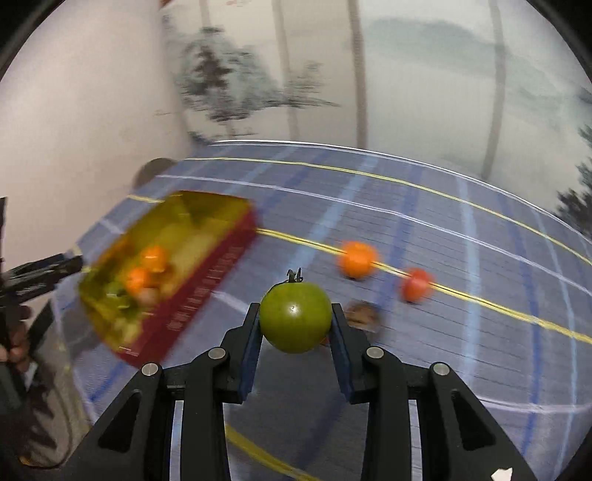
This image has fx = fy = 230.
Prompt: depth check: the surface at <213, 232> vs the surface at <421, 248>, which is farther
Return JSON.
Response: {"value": "surface at <213, 232>"}

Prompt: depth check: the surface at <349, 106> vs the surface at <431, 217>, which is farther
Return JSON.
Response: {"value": "surface at <349, 106>"}

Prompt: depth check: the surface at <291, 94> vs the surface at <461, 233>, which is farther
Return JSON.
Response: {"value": "surface at <291, 94>"}

